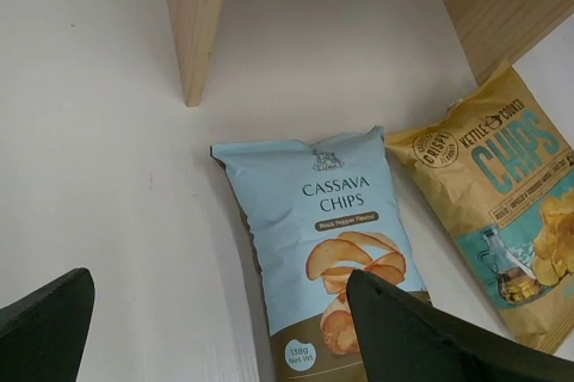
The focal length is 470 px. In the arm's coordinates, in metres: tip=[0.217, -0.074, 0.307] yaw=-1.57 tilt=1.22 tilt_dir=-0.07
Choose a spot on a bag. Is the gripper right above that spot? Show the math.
Bag: pixel (319, 204)
Where the gripper would land: (168, 349)
Gap right in the picture ≈ 0.122 m
Gap up in the picture ≈ 0.121 m
Picture right, in the arm's axes = (cos(yaw), sin(yaw)) = (cos(-1.57), sin(-1.57)) = (0.001, -1.000)
Picture up, in the arm's axes = (-sin(yaw), cos(yaw)) = (1.000, 0.001)
Move = gap right * picture right + gap up * picture up = 0.122 * (0.001, -1.000) + 0.121 * (1.000, 0.001) = (0.121, -0.122) m
Goal = tip + move = (0.217, -0.074) + (0.121, -0.122) = (0.338, -0.196) m
Distance to move = sqrt(0.121^2 + (-0.122)^2) = 0.172 m
Lined up (within 0.02 m)? 0.172 >= 0.02, so no
